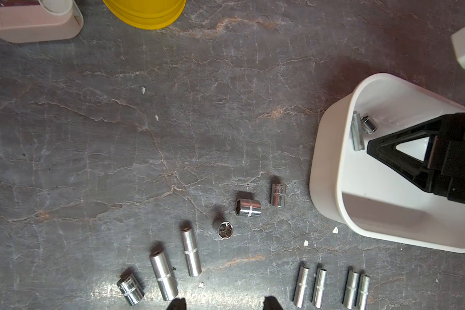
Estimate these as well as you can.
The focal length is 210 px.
What's the approach distance from the fingertips to the pinkish-white holder at (33, 24) in cm? Reply in plain English.
About 15.7 cm.

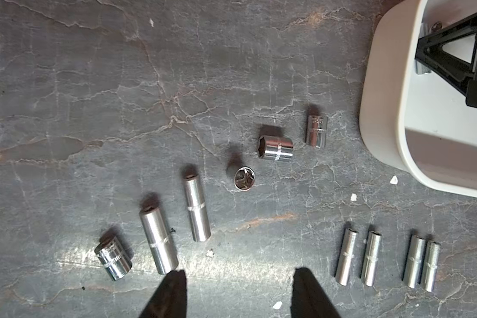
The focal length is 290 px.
What's the approach distance from the fingertips to the small silver socket at (421, 70) in cm? Reply in plain English.
About 21.7 cm.

